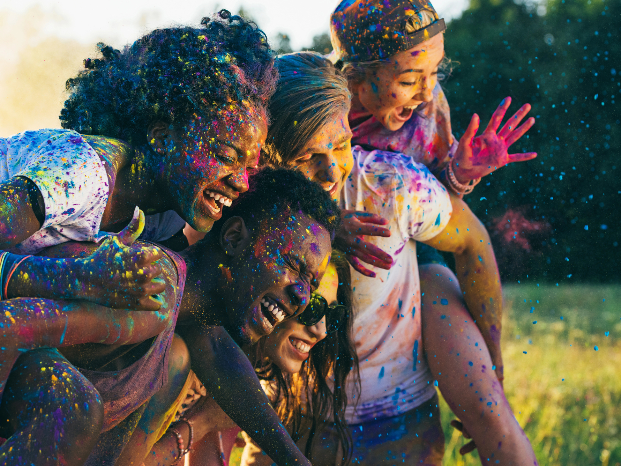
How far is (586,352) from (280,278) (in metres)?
4.74

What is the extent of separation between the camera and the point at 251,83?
2135 mm

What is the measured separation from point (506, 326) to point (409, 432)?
4950mm

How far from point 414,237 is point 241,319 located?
111cm

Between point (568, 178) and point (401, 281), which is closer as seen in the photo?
point (401, 281)

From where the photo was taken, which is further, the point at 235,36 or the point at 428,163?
the point at 428,163

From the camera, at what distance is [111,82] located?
2138mm

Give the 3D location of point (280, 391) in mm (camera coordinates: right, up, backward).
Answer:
(-134, -704, -2837)

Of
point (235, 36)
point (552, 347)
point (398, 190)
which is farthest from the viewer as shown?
point (552, 347)

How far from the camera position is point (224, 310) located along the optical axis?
2144 mm

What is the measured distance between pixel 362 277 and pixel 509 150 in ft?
16.0

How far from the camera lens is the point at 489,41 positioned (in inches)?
356

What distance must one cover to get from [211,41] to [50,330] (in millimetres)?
1099

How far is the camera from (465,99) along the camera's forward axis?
7762 millimetres

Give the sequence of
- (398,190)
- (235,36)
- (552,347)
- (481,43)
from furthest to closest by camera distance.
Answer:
(481,43) → (552,347) → (398,190) → (235,36)

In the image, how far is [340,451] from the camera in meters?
2.84

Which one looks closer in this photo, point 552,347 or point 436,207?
point 436,207

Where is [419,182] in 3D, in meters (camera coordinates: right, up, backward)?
(0.48, 0.22, -2.78)

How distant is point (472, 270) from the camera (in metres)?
3.05

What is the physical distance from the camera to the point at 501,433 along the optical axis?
2843mm

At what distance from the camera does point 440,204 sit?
111 inches

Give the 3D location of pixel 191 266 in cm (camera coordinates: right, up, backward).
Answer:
(-40, -11, -216)

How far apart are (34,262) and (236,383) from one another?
0.83 m
